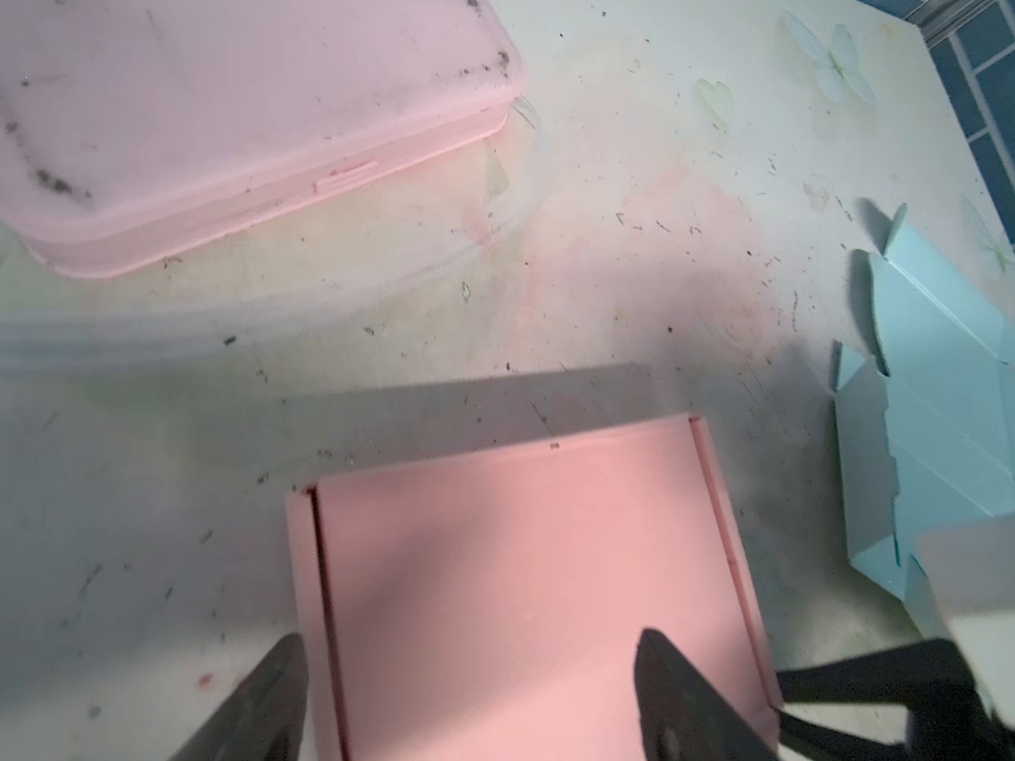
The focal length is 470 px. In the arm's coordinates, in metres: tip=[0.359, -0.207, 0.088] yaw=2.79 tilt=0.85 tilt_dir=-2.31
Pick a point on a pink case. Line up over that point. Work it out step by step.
Pink case: pixel (169, 86)
Spot straight below the gripper: (406, 625)
Offset right in the picture ≈ -0.082 m
Offset up in the picture ≈ 0.150 m
Picture right, in the arm's axes = (cos(yaw), sin(yaw)) = (cos(2.79), sin(2.79)) = (-0.939, 0.344)
Picture up, in the arm's axes = (-sin(yaw), cos(yaw)) = (-0.344, -0.939)
Move = offset right × picture right + offset up × picture up = -0.082 × (-0.939, 0.344) + 0.150 × (-0.344, -0.939) = (0.025, -0.169) m
Goal = tip + move = (0.359, -0.207) + (0.025, -0.169) = (0.384, -0.376) m
Distance to move = √(0.025² + (-0.169)²) = 0.171 m
Lined up before the move (within 0.02 m)? 0.171 ≥ 0.02, so no
